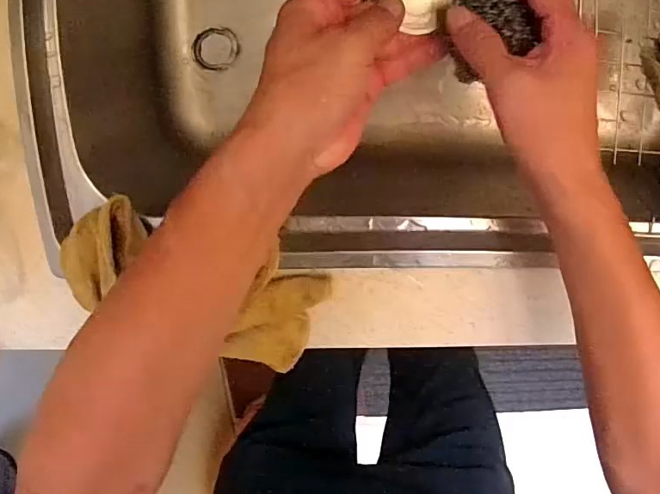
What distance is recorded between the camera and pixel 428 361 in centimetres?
63.1

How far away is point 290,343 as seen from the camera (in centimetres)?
41.1

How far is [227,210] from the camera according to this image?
26.2 cm

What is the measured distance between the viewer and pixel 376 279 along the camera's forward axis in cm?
40.0

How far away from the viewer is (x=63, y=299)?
42.6cm

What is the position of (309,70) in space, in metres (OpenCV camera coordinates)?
(-0.011, -0.091, 0.259)

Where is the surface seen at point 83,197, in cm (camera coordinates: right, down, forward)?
(-19.9, -4.6, 39.3)

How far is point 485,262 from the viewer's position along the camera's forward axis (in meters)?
0.387

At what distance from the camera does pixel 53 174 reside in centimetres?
37.8

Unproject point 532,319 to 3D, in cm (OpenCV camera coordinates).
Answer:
(16.6, 5.7, 40.7)

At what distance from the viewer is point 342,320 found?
0.415 meters

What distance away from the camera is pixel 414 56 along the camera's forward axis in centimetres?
31.7
